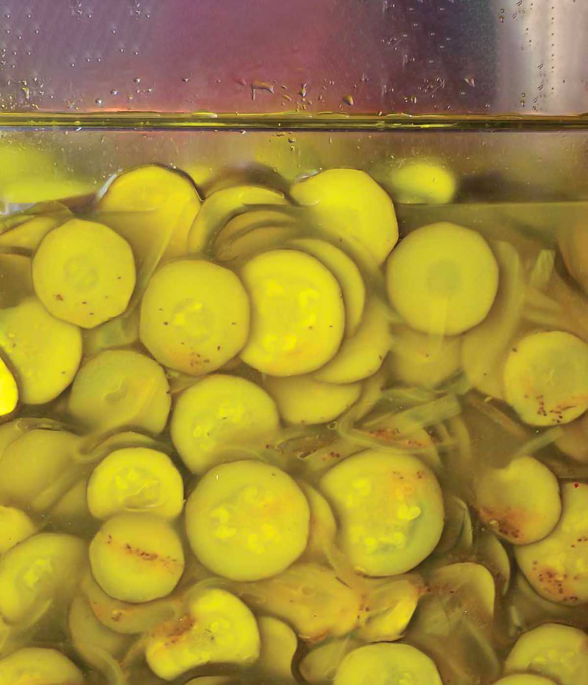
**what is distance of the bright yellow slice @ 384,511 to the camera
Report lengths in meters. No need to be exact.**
0.25 m, roughly.

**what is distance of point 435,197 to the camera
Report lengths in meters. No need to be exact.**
0.25 m, roughly.

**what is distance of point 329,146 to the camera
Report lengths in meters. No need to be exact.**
0.25 m, roughly.

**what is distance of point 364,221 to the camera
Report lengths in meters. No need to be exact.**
0.25 m, roughly.

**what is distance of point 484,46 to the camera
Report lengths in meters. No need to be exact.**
0.27 m, roughly.

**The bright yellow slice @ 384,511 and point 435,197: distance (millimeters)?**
106 mm

